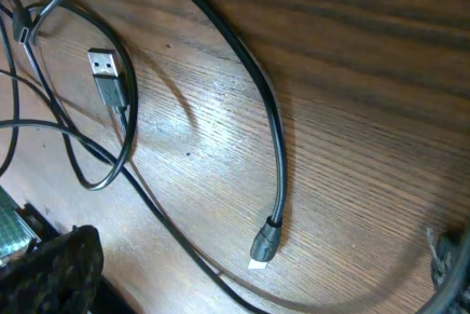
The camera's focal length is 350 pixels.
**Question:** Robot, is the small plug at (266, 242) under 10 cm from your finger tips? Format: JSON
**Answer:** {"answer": true}

